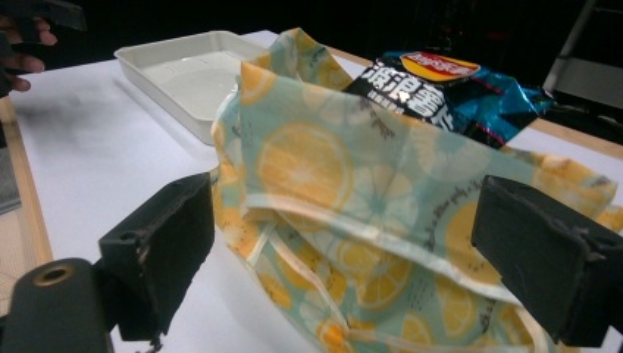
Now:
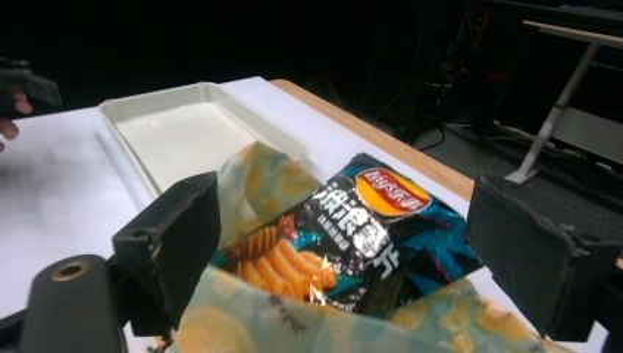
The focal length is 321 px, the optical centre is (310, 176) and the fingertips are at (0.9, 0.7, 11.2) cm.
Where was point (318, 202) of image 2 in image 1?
[366, 80]
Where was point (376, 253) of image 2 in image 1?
[434, 112]
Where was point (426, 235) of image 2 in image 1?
[475, 103]
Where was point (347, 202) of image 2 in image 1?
[396, 75]
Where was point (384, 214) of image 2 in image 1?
[435, 79]
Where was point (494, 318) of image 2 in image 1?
[552, 168]
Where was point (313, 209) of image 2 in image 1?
[362, 88]
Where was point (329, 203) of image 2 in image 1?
[378, 79]
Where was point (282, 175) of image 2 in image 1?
[321, 73]
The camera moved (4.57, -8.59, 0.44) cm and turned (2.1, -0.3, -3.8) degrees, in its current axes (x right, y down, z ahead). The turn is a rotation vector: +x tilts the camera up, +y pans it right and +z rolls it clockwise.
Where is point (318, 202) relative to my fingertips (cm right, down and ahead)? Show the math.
Match in image 1: (366, 80)
Lens distortion: small
Without the rotation = (366, 80) rotated by (-2.1, 0.3, 3.8) degrees = (373, 97)
Disparity in y = 97 - 202 = -105 px
Pixels from centre = 97 - 176 = -79 px
Depth = (focal length × move down - pixels from centre × move ahead) / disparity = (321 × (-8.59) - (-79) × 0.44) / (-105) = (-2757.39 - (-34.76)) / (-105) = -2722.63 / (-105) = 25.9 cm
Right of the camera = (x - centre x) × depth / focal length = (318 - 310) × 25.9 / 321 = 0.6 cm
Down from the camera = (y - centre y) × depth / focal length = (202 - 176) × 25.9 / 321 = 2.1 cm
Offset = (right, down, depth) - fingertips = (0.6, 2.1, 25.9) - (0.9, 0.7, 11.2) = (-0.3, 1.4, 14.7) cm
Would closing now pinch that exact spot? no
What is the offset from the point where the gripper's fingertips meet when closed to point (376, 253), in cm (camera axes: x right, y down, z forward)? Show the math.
Match in image 1: (434, 112)
Lens distortion: small
Without the rotation = (434, 112) rotated by (-2.1, 0.3, 3.8) degrees = (439, 132)
Disparity in y = 132 - 253 = -121 px
Pixels from centre = 132 - 176 = -44 px
Depth = (focal length × move down - pixels from centre × move ahead) / disparity = (321 × (-8.59) - (-44) × 0.44) / (-121) = (-2757.39 - (-19.36)) / (-121) = -2738.03 / (-121) = 22.6 cm
Right of the camera = (x - centre x) × depth / focal length = (376 - 310) × 22.6 / 321 = 4.6 cm
Down from the camera = (y - centre y) × depth / focal length = (253 - 176) × 22.6 / 321 = 5.4 cm
Offset = (right, down, depth) - fingertips = (4.6, 5.4, 22.6) - (0.9, 0.7, 11.2) = (3.7, 4.7, 11.4) cm
Would closing now pinch that exact spot? no
